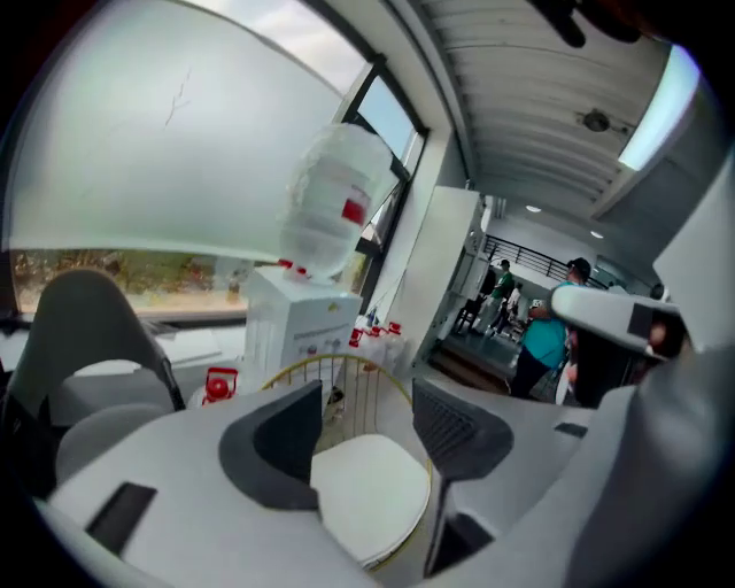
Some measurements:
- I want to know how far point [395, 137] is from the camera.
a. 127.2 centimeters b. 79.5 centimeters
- a.
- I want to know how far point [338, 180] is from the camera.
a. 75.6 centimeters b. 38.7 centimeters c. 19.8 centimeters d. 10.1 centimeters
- b.
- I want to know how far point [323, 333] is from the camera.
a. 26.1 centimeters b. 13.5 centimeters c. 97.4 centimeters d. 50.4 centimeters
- d.
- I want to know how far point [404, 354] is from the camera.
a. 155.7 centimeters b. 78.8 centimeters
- a.
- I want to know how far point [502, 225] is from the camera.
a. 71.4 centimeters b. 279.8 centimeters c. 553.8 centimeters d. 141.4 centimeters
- c.
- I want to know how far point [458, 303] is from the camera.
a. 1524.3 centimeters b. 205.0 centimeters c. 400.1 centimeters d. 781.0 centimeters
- b.
